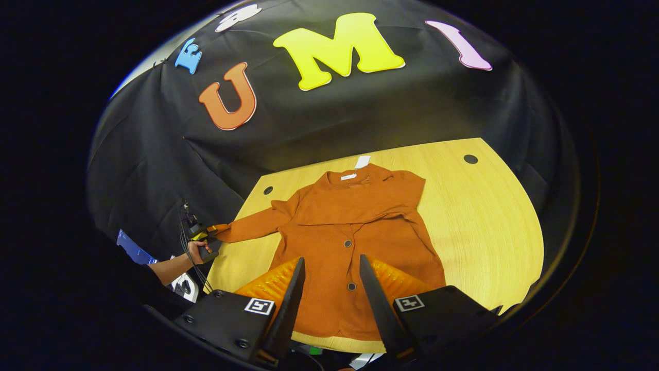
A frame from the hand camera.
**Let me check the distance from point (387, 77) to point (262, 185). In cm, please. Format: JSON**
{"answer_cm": 77.8}

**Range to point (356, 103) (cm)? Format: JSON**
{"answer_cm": 50.4}

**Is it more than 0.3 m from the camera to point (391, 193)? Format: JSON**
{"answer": true}

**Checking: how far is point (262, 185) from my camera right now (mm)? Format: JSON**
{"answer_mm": 803}

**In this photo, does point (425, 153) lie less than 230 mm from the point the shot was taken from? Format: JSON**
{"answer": false}

